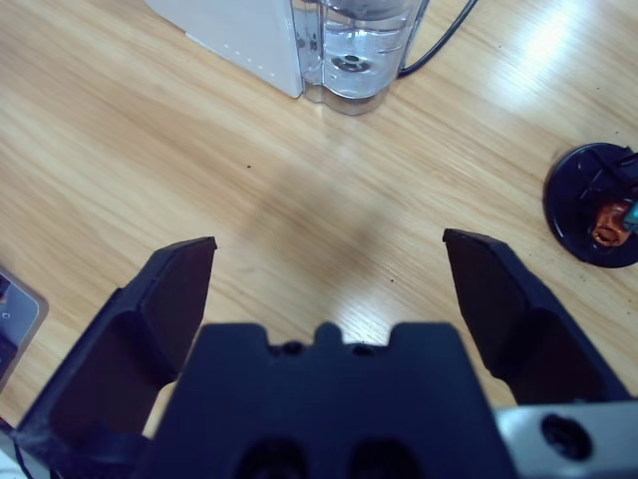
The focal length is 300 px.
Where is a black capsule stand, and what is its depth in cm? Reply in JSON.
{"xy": [593, 205], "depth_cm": 24.4}
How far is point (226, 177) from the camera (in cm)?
26.3
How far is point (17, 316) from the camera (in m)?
0.245
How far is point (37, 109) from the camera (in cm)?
26.9
